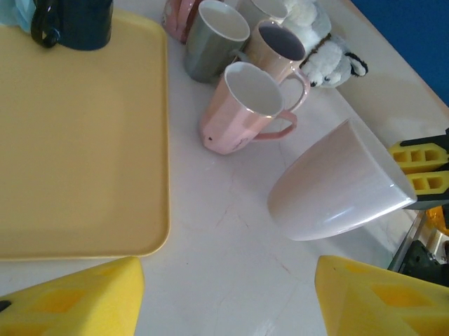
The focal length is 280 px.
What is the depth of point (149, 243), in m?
0.298
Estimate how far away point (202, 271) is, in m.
0.312
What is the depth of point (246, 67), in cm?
34.8
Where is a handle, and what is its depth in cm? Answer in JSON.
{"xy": [52, 36], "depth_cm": 35.0}
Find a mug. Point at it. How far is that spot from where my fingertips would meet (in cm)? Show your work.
Where the fingertips would meet: at (229, 270), depth ≈ 9.4 cm
Mug: at (243, 118), depth ≈ 31.8 cm
Forward = object depth - fingertip depth = 31.8 - 9.4 = 22.4 cm
Right of the fingertips ≈ 2.0 cm
Down from the fingertips ≈ -9.1 cm
Total distance = √(forward² + right² + down²) = √(22.4² + 2.0² + (-9.1)²) = 24.3 cm
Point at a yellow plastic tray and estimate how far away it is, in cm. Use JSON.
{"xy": [85, 122], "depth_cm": 33.2}
